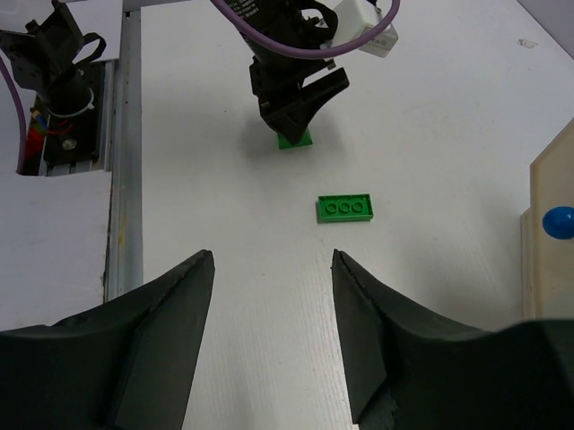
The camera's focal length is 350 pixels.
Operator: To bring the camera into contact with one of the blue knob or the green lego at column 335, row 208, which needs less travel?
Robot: the blue knob
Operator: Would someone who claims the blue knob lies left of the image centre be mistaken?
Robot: yes
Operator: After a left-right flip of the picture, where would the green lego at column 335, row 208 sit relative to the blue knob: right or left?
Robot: right
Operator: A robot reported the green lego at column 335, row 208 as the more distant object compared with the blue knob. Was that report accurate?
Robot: yes
